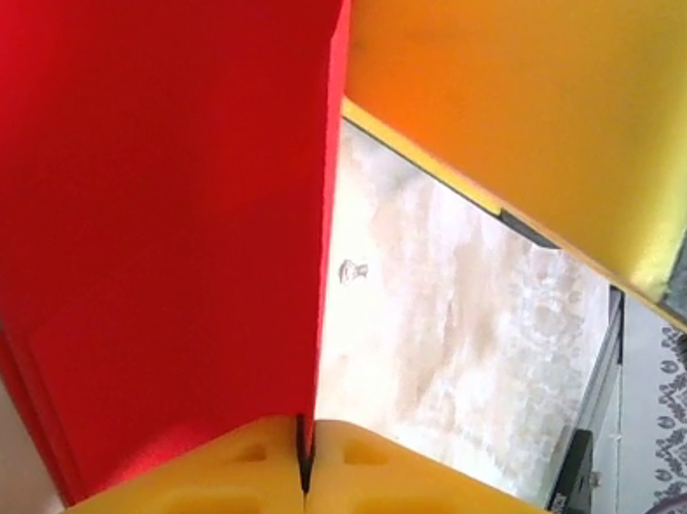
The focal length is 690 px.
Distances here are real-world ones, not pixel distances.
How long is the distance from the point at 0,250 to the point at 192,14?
0.035 meters

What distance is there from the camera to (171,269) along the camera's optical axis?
88 millimetres

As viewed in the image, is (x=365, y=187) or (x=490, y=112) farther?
(x=365, y=187)

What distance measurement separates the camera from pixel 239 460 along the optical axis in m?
0.080

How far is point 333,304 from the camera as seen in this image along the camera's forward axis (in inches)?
6.12

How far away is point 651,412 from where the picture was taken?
68.5 cm

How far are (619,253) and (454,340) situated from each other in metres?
0.171

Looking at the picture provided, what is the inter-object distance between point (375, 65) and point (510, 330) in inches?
9.49

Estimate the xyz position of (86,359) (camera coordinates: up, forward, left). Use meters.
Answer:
(-0.013, 0.088, 0.033)

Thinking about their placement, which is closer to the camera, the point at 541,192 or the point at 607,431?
the point at 541,192

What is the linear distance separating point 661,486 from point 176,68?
2.466 ft

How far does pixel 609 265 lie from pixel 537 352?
0.968 ft

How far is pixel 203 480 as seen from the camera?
74 millimetres

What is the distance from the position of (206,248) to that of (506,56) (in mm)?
44

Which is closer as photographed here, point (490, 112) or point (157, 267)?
point (490, 112)

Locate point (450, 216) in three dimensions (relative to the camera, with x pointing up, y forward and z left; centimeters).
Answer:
(1.3, 21.8, -3.3)

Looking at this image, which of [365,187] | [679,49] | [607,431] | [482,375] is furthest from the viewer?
[607,431]

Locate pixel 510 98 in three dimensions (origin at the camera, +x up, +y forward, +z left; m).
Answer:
(0.015, 0.063, -0.015)

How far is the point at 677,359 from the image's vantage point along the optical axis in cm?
66.0

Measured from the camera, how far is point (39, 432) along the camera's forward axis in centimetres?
8.6

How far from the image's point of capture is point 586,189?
0.063m

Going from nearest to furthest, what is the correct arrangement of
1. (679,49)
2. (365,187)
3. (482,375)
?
1. (679,49)
2. (365,187)
3. (482,375)

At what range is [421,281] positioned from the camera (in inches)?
7.90
